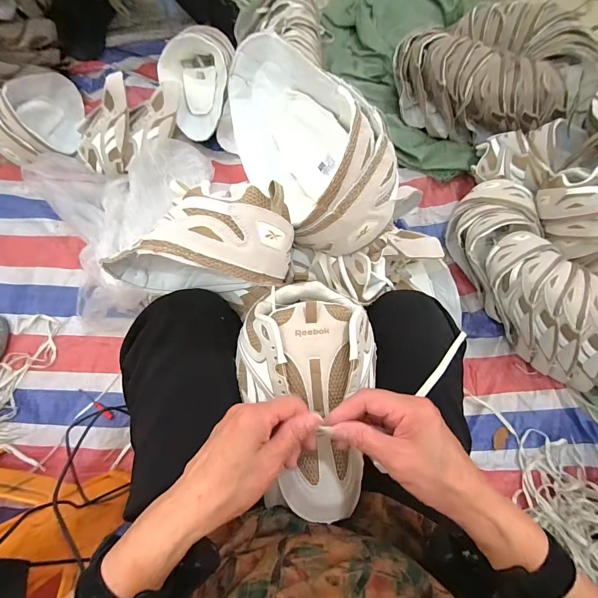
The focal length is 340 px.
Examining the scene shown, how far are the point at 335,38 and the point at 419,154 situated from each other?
0.47 metres

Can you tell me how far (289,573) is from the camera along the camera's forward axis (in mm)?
263

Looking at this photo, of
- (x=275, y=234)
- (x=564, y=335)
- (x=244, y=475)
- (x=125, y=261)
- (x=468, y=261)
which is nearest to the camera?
(x=244, y=475)

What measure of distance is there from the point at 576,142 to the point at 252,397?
96.1cm

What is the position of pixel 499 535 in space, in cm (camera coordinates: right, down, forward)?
(14.0, 16.5, 23.4)

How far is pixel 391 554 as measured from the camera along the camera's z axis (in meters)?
0.27

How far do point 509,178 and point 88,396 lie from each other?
3.533 ft

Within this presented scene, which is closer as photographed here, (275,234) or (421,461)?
(421,461)

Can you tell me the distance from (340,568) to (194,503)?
0.12 m

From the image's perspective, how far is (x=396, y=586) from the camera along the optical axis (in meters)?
0.25

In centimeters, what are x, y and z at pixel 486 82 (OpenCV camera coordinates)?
(42.2, -48.6, 75.2)

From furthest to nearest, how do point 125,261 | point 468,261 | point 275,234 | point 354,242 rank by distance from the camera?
point 468,261 → point 125,261 → point 354,242 → point 275,234

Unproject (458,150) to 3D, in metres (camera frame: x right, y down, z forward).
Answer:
(0.412, -0.384, 0.866)

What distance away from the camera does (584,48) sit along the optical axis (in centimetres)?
81.0

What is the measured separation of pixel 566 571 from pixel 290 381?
0.797 ft

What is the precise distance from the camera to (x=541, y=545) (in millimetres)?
233

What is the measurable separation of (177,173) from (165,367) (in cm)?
48.4

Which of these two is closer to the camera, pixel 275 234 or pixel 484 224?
pixel 275 234

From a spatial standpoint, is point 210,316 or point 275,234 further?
point 210,316

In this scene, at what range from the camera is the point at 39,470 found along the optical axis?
71.0cm

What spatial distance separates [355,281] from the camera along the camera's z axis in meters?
0.41

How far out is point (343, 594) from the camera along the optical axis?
24.0cm

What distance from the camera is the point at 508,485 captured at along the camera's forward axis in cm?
69.2
